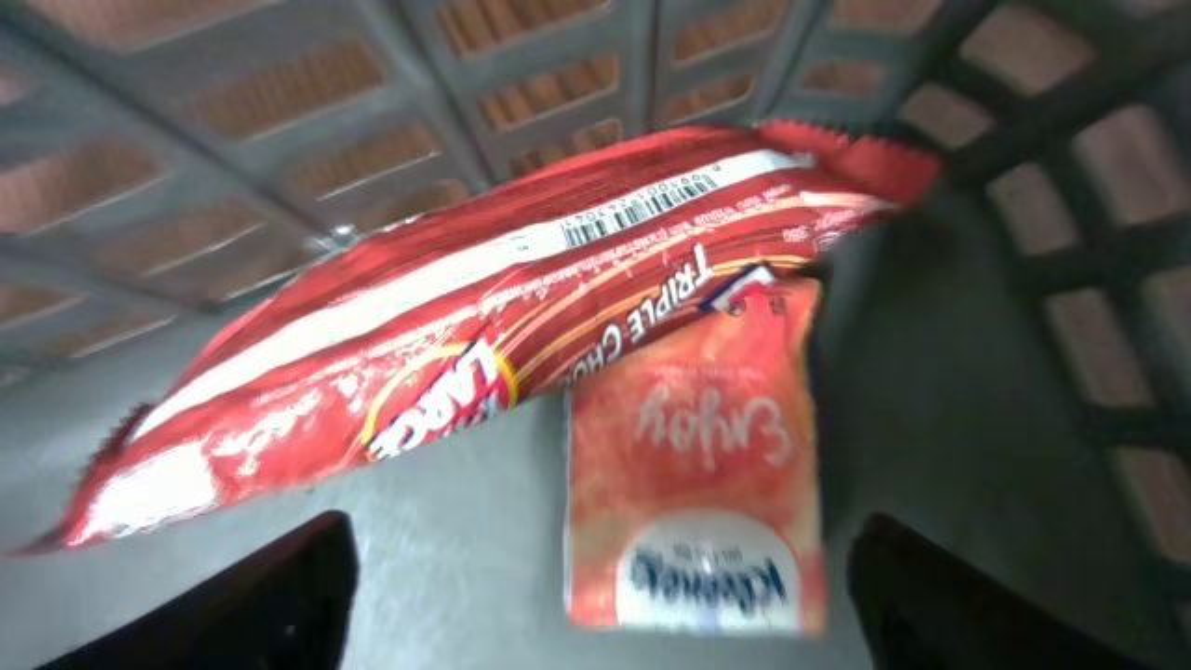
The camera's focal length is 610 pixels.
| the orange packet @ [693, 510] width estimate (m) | 0.048 |
